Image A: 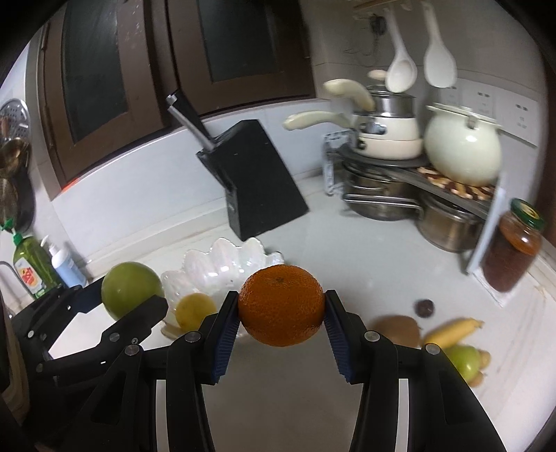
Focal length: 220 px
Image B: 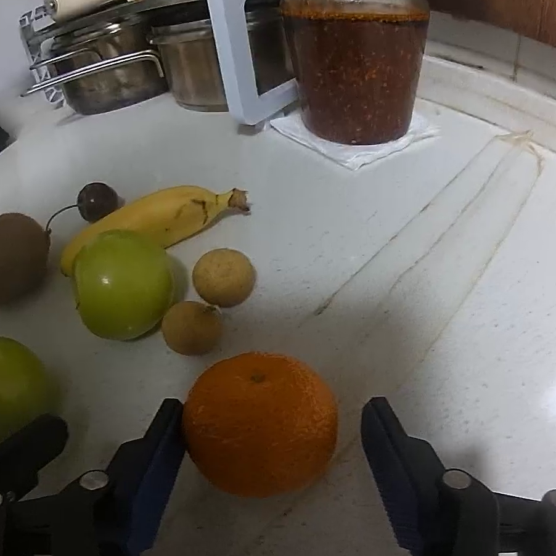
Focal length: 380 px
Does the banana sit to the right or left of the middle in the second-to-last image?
right
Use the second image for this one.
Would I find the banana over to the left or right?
left
